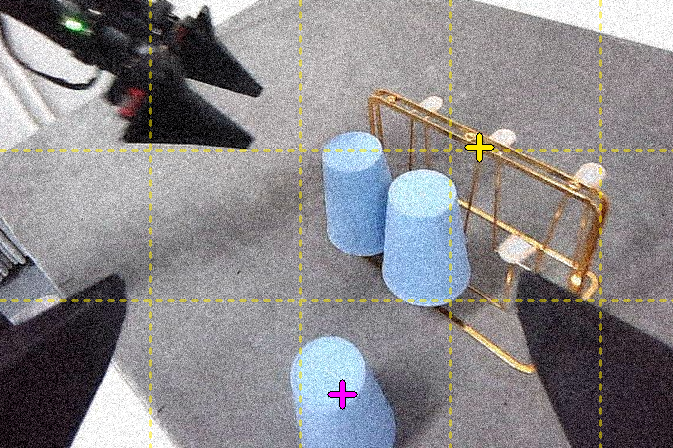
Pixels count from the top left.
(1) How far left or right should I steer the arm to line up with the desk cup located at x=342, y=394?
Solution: Right: 1.2 cm
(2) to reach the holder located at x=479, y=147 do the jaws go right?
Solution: Yes
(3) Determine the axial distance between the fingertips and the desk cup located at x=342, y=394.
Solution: Approx. 15.4 cm
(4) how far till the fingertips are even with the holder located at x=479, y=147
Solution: Approx. 30.8 cm
